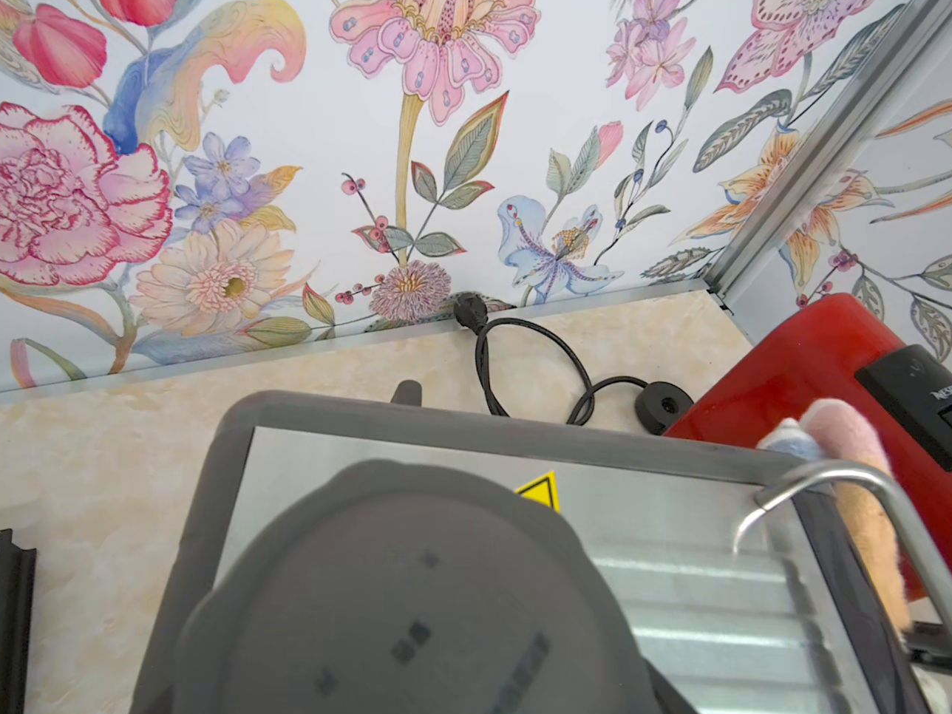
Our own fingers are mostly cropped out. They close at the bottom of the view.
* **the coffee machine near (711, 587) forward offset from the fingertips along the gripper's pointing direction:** 1.5 inches
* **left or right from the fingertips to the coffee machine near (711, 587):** right
